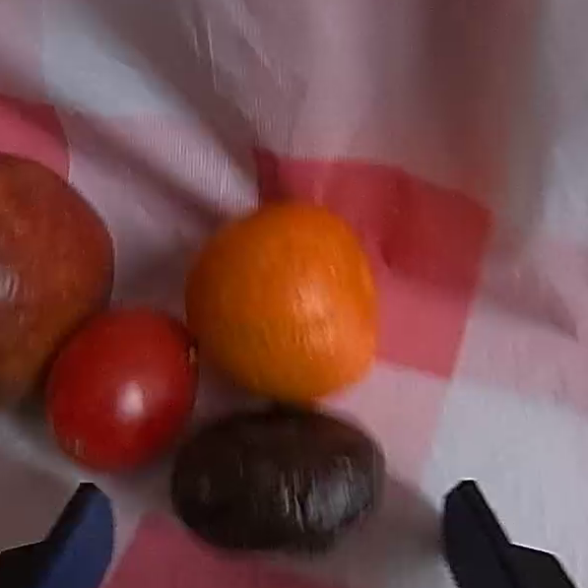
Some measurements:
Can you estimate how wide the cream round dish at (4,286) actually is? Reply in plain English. I don't see a cream round dish.
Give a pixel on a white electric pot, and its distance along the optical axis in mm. There isn't a white electric pot in this view.
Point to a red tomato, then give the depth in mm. (119,388), 123 millimeters
